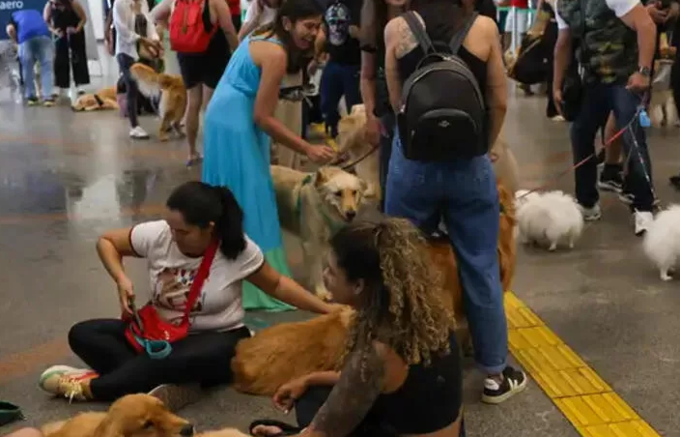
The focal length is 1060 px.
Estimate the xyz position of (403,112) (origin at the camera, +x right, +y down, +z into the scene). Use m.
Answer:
(0.23, -0.38, 3.80)

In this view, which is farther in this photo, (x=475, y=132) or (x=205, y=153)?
(x=205, y=153)

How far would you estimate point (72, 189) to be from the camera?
8.71 meters

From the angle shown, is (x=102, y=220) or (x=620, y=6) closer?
(x=620, y=6)

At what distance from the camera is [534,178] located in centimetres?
836

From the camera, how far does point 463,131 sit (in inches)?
145

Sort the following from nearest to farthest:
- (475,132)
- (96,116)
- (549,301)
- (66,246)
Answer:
(475,132) < (549,301) < (66,246) < (96,116)

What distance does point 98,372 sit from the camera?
174 inches

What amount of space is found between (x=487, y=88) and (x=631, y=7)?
225 centimetres

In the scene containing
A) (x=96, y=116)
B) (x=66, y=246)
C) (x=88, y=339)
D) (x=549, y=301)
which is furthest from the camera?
(x=96, y=116)

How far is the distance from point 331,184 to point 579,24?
84.8 inches

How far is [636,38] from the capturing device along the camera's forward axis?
6239mm

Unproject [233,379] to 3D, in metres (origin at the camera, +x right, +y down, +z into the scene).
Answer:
(-0.43, 0.65, 4.33)

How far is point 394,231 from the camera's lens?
308 centimetres

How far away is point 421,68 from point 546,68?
18.8 feet

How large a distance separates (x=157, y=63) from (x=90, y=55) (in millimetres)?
6787

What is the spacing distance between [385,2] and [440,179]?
3.94ft

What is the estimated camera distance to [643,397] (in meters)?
4.15

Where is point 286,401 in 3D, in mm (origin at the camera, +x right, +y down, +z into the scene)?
(-174, 598, 3500)

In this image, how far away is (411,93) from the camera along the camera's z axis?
3757mm

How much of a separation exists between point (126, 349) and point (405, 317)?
1.73 m

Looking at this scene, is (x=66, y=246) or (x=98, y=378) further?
(x=66, y=246)

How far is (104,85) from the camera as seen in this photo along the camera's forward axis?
16.9 metres
